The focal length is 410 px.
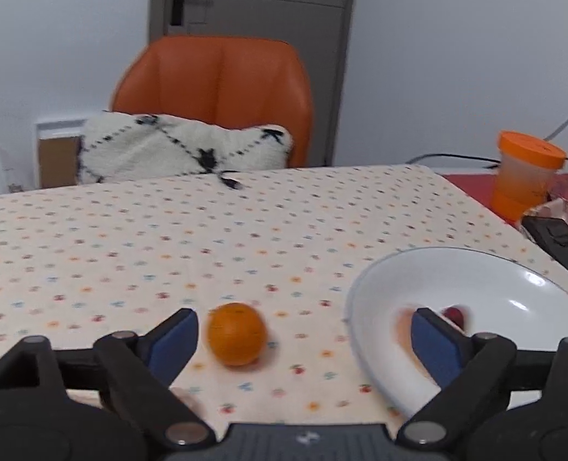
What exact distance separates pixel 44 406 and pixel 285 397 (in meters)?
0.194

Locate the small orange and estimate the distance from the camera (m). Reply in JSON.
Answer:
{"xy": [236, 334], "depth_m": 0.241}

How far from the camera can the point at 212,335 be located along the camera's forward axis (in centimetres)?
24.3

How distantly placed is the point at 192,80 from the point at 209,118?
0.330ft

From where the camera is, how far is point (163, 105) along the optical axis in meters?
0.894

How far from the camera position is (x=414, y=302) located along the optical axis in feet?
0.993

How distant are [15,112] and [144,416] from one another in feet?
5.765

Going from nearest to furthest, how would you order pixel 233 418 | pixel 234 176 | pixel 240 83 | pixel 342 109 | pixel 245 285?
1. pixel 233 418
2. pixel 245 285
3. pixel 234 176
4. pixel 240 83
5. pixel 342 109

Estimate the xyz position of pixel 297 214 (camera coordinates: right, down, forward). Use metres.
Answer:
(0.015, -0.018, 0.449)

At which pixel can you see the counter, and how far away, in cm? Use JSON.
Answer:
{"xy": [93, 247], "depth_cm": 35.7}

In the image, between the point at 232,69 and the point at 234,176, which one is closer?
the point at 234,176

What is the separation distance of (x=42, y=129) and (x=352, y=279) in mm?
1585

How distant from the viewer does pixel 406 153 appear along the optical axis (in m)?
1.426

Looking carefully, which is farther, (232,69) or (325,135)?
(325,135)

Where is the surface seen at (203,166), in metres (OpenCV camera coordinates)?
(-0.169, -0.133, 0.829)

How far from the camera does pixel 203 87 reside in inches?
35.72

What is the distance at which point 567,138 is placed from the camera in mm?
786

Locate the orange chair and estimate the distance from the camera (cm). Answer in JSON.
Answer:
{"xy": [216, 89], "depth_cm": 91.7}

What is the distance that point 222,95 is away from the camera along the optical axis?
36.21 inches

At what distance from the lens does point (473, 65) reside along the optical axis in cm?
103.7
